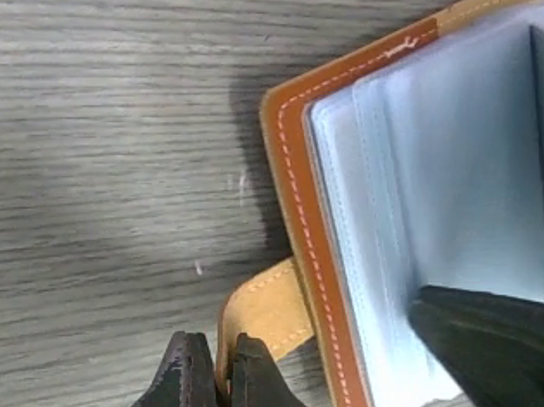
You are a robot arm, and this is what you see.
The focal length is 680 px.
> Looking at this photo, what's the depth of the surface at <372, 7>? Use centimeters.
17.1 cm.
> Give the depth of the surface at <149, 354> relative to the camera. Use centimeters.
15.8 cm.
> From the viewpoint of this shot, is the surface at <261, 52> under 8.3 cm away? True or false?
False.
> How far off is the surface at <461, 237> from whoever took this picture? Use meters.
0.179 m.
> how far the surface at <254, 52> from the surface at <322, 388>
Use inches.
3.7 in.
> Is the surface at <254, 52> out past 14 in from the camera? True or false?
False.
